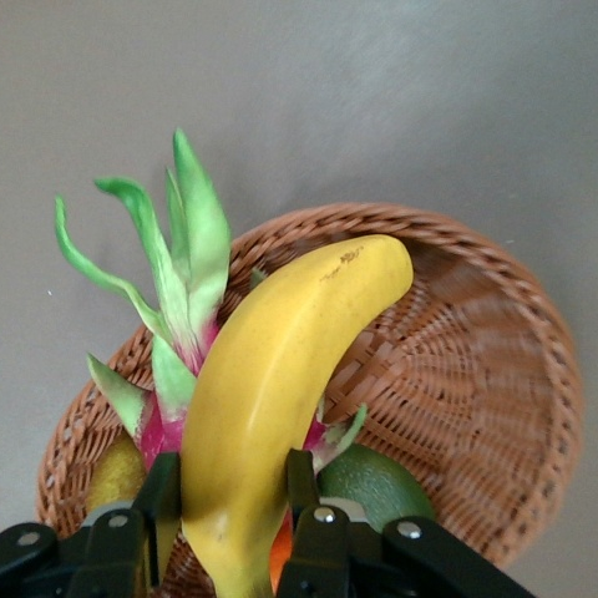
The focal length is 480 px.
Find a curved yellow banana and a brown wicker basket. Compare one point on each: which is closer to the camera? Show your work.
Curved yellow banana: pixel (274, 355), depth ≈ 14.8 cm
Brown wicker basket: pixel (465, 374), depth ≈ 30.3 cm
Compare the depths: 14.8 < 30.3
Answer: curved yellow banana
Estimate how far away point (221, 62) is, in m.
0.305
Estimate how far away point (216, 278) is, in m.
0.220
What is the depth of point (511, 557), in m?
0.271
